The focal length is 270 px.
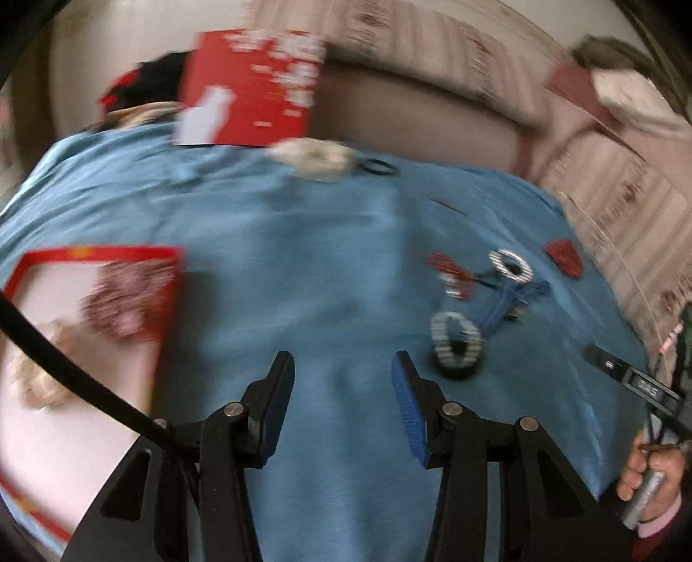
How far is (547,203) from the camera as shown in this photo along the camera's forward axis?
0.518 metres

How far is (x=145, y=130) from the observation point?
13.95 inches

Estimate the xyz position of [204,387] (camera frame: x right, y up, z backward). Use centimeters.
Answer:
(-10.0, -7.0, -16.2)

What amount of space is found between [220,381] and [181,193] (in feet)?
0.844

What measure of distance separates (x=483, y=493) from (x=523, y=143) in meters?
0.802

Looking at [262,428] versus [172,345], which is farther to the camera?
[172,345]

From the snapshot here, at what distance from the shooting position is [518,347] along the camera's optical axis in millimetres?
246

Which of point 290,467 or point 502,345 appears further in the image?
point 502,345

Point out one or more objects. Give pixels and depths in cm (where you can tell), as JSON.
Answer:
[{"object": "cream spotted scrunchie", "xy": [34, 381]}, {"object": "red floral box", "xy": [251, 87], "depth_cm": 33.2}, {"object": "red-rimmed white tray", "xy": [171, 298], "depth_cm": 17.4}, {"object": "pearl-and-black hair tie", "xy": [454, 346]}, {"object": "black elastic", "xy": [378, 166], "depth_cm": 41.9}, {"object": "plaid scrunchie", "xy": [121, 302], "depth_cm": 15.0}]

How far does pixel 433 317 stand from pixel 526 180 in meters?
0.663

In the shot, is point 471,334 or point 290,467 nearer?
point 290,467

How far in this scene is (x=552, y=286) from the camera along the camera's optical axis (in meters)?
0.320

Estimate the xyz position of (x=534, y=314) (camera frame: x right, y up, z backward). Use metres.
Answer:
(0.251, -0.032, -0.285)

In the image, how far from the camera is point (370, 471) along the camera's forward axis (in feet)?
0.492

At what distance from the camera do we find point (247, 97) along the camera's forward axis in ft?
1.122

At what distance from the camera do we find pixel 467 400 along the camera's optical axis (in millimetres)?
199

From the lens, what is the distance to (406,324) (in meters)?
0.236

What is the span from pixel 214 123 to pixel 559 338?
63.0 cm
